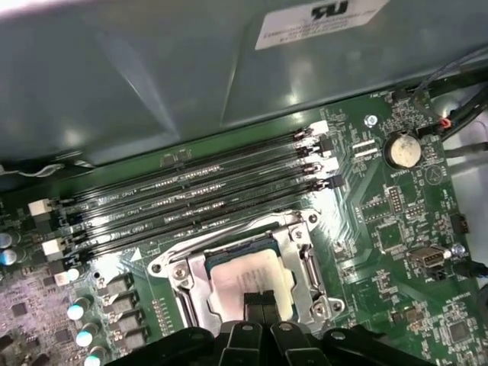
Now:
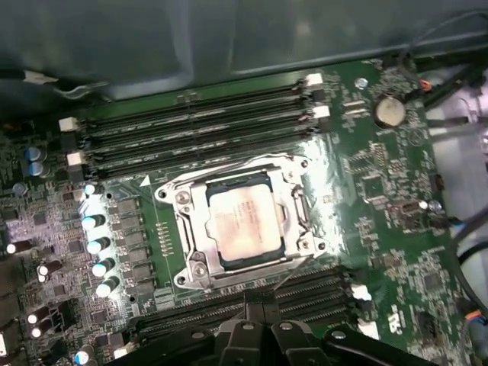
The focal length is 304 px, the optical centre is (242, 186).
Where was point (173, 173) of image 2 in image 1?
[167, 243]
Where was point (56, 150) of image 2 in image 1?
[30, 230]
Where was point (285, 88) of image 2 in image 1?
[286, 136]
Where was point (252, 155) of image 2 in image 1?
[254, 215]
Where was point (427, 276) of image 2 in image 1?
[453, 326]
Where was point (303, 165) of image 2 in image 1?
[312, 220]
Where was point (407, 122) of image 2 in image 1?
[423, 159]
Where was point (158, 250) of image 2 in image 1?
[157, 329]
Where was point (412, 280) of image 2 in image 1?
[437, 332]
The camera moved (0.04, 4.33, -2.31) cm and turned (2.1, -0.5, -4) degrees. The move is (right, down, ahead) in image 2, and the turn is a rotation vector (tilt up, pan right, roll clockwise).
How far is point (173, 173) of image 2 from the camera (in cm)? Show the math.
Match in image 1: (167, 243)
Lens distortion: small
Without the rotation = (167, 243) rotated by (-2.1, 0.5, 4) degrees = (165, 249)
Disparity in y = 249 - 173 = 76 px
Pixels from centre = 249 - 186 = 63 px
Depth = (focal length * move down - pixels from centre * move ahead) / disparity = (304 * 4.33 - 63 * (-2.31)) / 76 = (1316.32 - (-145.53)) / 76 = 1461.85 / 76 = 19.2 cm
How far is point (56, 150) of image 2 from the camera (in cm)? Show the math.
Match in image 1: (30, 230)
Lens distortion: small
Without the rotation = (30, 230) rotated by (-2.1, 0.5, 4) degrees = (30, 226)
Disparity in y = 226 - 150 = 76 px
Pixels from centre = 226 - 186 = 40 px
Depth = (focal length * move down - pixels from centre * move ahead) / disparity = (304 * 4.33 - 40 * (-2.31)) / 76 = (1316.32 - (-92.4)) / 76 = 1408.72 / 76 = 18.5 cm
